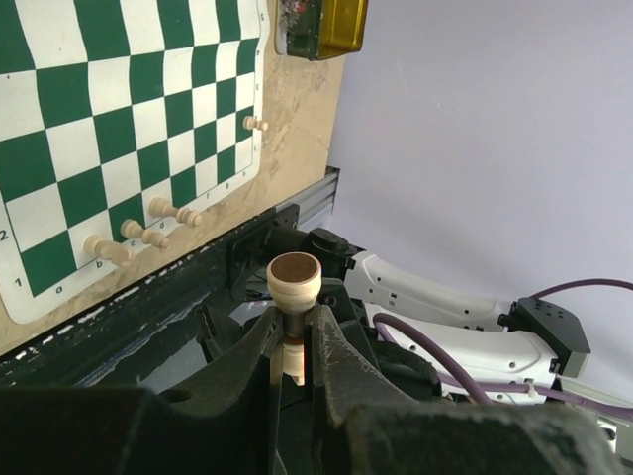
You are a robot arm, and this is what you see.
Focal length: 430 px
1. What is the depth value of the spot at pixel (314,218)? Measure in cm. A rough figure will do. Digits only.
81
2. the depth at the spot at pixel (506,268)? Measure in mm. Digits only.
796
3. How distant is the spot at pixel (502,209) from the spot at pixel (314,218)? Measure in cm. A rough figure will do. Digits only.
35
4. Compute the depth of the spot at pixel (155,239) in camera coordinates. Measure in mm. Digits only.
351
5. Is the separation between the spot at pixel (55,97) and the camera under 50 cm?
yes
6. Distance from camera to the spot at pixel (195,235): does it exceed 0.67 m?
no
